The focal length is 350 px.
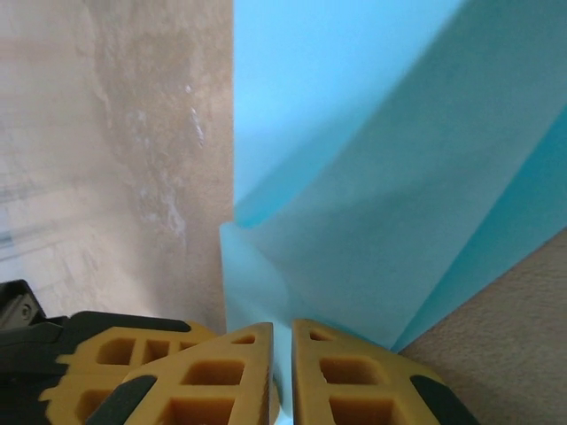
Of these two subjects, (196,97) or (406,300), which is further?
(196,97)

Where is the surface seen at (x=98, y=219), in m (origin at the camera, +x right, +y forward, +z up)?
(-0.109, 0.207, -0.005)

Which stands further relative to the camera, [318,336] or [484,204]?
[318,336]

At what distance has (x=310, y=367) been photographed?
6.7 cm

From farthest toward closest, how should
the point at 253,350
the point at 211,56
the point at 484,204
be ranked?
the point at 211,56, the point at 253,350, the point at 484,204

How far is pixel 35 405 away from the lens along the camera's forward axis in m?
0.09

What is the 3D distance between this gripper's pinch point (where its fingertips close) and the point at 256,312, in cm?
1.6

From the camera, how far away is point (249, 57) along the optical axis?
0.277ft

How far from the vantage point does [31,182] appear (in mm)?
320

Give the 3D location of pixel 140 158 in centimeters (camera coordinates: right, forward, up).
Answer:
(-5.9, 14.6, 2.2)

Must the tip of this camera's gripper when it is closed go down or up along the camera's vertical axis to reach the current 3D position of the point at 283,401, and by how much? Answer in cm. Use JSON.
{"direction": "down", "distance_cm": 2.6}

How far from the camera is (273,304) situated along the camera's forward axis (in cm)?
9.8

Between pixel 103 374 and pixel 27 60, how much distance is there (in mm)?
219

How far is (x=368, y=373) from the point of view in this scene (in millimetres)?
71

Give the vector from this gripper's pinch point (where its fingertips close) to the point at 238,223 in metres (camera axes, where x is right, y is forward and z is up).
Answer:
(-0.013, 0.008, 0.030)

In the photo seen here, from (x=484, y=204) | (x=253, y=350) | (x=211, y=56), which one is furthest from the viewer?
(x=211, y=56)

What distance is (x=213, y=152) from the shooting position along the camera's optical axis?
0.356ft

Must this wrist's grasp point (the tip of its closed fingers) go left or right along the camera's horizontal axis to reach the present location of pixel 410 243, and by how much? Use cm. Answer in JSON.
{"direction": "right", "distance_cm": 2.3}

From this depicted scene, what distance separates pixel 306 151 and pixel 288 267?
30 millimetres

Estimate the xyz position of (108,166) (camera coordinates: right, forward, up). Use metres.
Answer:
(-0.087, 0.174, 0.022)

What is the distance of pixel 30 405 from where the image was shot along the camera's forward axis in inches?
3.59

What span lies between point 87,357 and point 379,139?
0.10m

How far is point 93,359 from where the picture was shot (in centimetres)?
10.4

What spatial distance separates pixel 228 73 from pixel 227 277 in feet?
0.21

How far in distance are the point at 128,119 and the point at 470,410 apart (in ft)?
0.49

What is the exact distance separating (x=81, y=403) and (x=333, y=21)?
111mm
